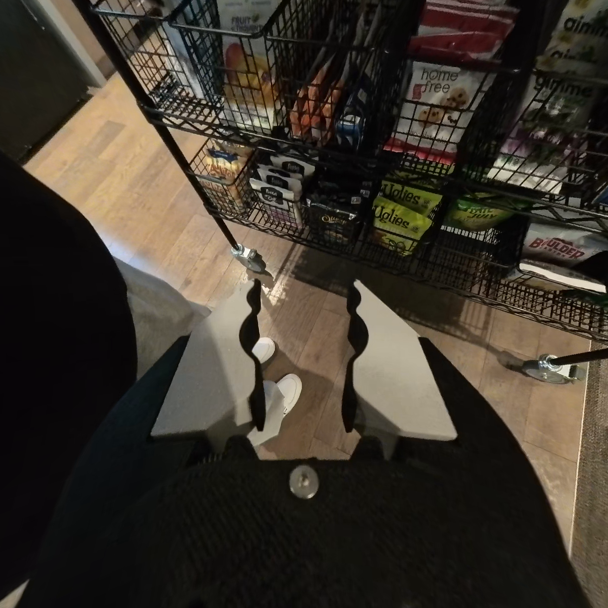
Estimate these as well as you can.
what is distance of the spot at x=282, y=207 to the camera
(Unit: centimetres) Around 66.2 cm
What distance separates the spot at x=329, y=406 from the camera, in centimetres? Around 98.5 cm
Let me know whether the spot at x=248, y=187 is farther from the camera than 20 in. Yep
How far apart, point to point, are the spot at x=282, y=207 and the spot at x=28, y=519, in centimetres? Around 64.3 cm
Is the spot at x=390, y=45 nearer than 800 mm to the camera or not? Yep
